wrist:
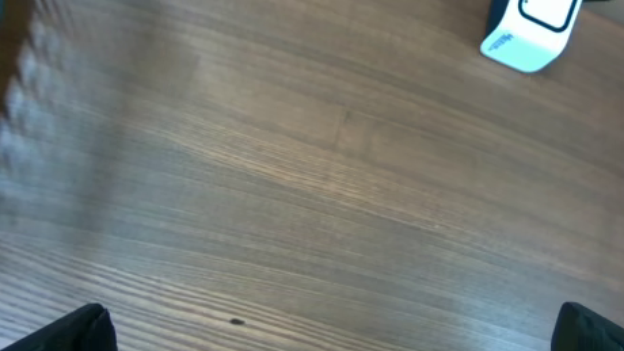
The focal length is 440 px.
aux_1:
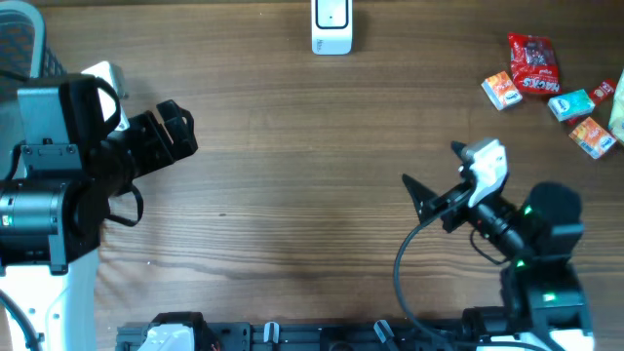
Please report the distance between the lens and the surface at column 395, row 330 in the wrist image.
0.450m

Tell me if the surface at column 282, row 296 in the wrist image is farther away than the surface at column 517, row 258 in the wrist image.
no

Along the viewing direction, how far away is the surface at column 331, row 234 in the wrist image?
0.453m

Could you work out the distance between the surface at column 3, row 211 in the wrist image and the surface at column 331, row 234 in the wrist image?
0.294m

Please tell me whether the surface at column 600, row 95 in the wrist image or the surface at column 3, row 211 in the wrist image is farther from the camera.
the surface at column 600, row 95 in the wrist image

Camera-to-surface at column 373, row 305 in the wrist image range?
0.449m

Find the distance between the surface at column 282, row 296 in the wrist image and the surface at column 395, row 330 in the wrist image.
0.123m

